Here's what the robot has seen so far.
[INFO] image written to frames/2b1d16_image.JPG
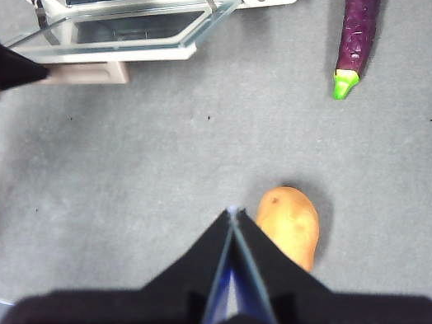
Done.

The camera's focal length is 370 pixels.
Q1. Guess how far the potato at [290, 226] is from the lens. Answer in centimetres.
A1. Looks like 34.5 centimeters.

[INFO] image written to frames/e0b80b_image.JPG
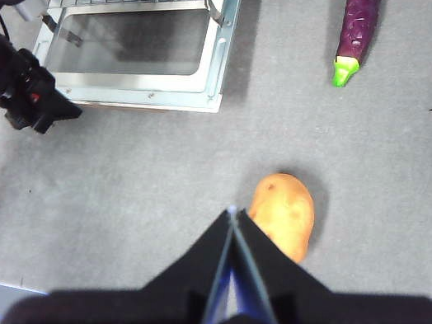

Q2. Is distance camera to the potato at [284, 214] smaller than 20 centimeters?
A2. No

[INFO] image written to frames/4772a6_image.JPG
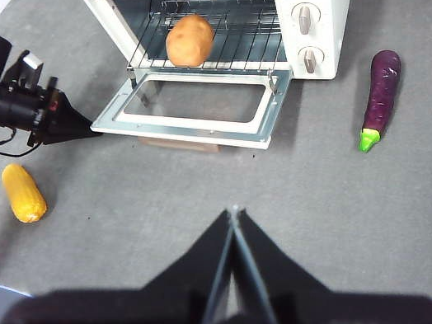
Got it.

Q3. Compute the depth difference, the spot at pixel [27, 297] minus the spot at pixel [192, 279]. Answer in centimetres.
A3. The spot at pixel [27, 297] sits 48.1 centimeters further back.

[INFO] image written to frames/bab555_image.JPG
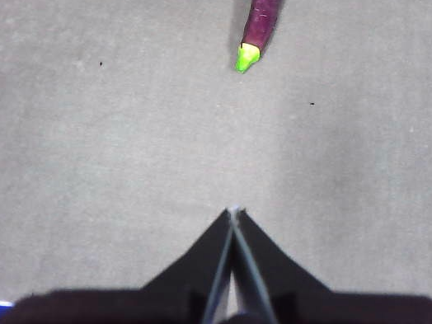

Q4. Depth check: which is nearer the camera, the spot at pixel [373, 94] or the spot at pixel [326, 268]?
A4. The spot at pixel [326, 268], it seems.

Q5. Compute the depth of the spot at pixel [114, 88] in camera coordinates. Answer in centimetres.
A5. Depth: 42.1 centimeters.

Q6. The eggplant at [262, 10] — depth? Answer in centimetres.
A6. It's roughly 43.0 centimeters from the lens.

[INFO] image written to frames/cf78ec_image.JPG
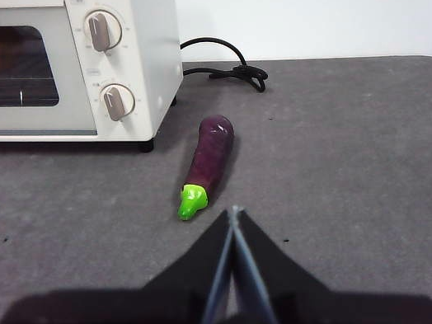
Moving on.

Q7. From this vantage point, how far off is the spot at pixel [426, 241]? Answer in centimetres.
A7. About 31.7 centimeters from the camera.

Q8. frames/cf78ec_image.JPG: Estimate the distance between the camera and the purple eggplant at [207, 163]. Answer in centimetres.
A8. I'd say 38.2 centimeters.

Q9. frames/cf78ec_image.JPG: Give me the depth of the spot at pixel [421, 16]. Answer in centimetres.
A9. Around 70.3 centimeters.

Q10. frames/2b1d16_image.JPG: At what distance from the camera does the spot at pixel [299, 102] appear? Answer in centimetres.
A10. Depth: 42.5 centimeters.

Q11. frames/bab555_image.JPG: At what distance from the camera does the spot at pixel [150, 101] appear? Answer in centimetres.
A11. 42.0 centimeters.

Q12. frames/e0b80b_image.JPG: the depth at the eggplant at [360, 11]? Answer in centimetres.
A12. 37.5 centimeters or so.

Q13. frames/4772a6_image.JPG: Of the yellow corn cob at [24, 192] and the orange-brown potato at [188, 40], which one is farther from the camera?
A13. I'd go with the yellow corn cob.

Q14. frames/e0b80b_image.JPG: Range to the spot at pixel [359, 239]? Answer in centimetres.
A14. It's about 36.8 centimeters away.

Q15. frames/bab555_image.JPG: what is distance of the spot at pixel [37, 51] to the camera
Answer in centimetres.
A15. Estimated at 42.6 centimeters.

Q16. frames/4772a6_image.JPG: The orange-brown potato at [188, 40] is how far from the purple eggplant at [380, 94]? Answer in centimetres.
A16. About 28.3 centimeters.

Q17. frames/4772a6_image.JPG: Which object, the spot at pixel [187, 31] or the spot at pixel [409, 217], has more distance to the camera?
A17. The spot at pixel [187, 31] is the farther one.

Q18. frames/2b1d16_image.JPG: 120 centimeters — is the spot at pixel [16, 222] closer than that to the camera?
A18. Yes

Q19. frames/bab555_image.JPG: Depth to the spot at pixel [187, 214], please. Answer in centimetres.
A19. Its depth is about 38.5 centimeters.

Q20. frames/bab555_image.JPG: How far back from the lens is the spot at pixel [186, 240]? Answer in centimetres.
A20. Estimated at 37.7 centimeters.

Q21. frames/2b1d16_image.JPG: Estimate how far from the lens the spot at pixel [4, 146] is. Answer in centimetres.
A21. 58.9 centimeters or so.

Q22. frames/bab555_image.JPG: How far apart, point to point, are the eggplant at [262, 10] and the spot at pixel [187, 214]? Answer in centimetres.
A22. I get 25.1 centimeters.

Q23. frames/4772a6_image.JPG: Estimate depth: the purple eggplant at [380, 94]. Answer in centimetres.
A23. The depth is 51.3 centimeters.

